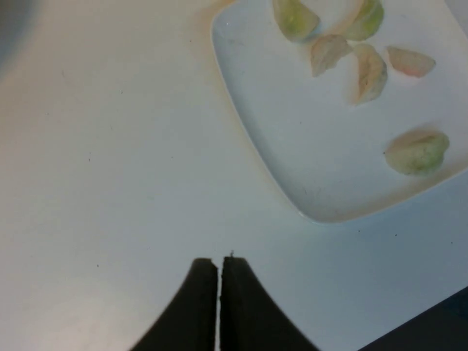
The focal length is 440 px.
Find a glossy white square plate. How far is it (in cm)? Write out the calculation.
Location: (320, 138)
Opposite edges: (249, 136), (462, 30)
Size in pixels = √((462 − 249)² + (136 − 30)²) = 238 px
Physical size ≈ 24.0 cm
Depth = focal length × physical size / size in pixels = 440 × 24.0 / 238 = 44.4 cm
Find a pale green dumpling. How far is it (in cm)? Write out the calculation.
Location: (416, 157)
Opposite edges: (414, 141), (425, 175)
Size in pixels = √((425 − 414)² + (175 − 141)²) = 36 px
Physical size ≈ 3.3 cm
Depth = focal length × physical size / size in pixels = 440 × 3.3 / 36 = 40.3 cm
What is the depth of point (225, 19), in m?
0.418
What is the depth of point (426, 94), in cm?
43.0
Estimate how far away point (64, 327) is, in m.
0.365
